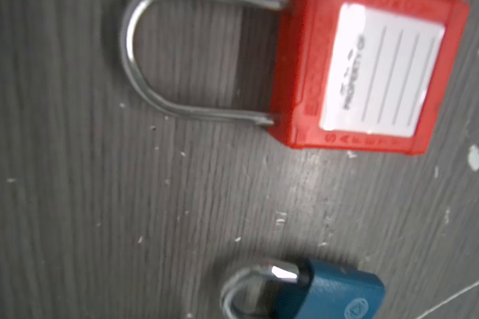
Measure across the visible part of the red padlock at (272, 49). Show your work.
True size: about 8.6 cm
Edge pixels: (124, 15), (445, 89)
Size in pixels = sqrt((445 - 124)^2 + (89 - 15)^2) = 329 px
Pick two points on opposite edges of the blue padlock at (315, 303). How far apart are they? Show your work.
True size: about 6.2 cm
Edge pixels: (221, 293), (377, 311)
Size in pixels = sqrt((377 - 221)^2 + (311 - 293)^2) = 157 px
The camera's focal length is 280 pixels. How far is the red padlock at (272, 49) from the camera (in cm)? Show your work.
Depth = focal length * true size / size in pixels = 280 * 8.6 / 329 = 7.3 cm
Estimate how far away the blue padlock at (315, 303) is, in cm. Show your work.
Depth = focal length * true size / size in pixels = 280 * 6.2 / 157 = 11.1 cm
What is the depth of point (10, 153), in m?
0.077
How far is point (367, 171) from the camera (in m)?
0.105
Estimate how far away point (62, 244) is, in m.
0.089
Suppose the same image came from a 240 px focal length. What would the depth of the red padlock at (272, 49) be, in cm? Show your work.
Depth = focal length * true size / size in pixels = 240 * 8.6 / 329 = 6.3 cm
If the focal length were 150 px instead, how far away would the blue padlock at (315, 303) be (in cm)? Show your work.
Depth = focal length * true size / size in pixels = 150 * 6.2 / 157 = 5.9 cm
